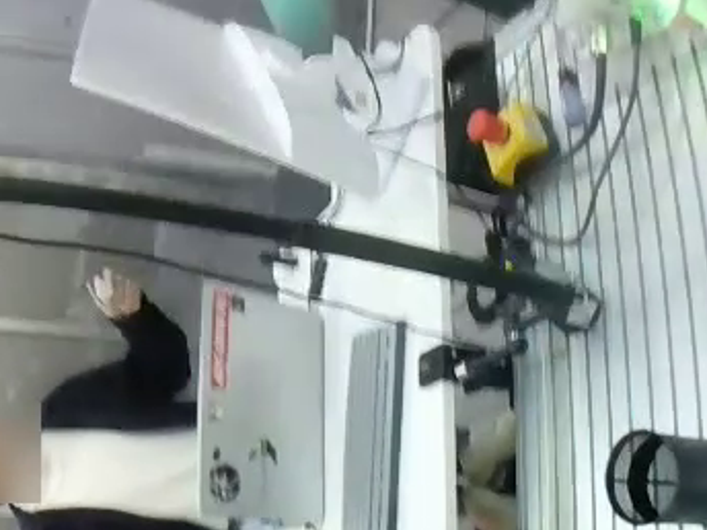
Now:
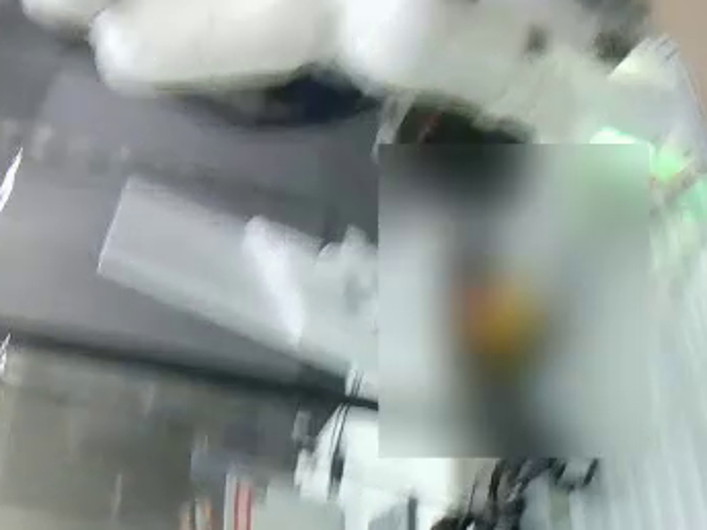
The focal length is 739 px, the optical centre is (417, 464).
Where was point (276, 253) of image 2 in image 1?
[259, 60]
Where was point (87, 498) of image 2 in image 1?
[51, 290]
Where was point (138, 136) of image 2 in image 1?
out of view
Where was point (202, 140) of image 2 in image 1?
out of view
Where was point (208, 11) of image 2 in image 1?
out of view
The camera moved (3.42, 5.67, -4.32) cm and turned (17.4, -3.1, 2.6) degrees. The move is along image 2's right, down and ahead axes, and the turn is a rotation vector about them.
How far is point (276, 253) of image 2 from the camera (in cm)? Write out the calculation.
Same point in image 1: (259, 60)
Lens distortion: too large to triangulate
Estimated depth ~ 102.0 cm
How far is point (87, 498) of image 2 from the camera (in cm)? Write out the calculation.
Same point in image 1: (51, 290)
Lens distortion: too large to triangulate
Estimated depth ~ 245.8 cm
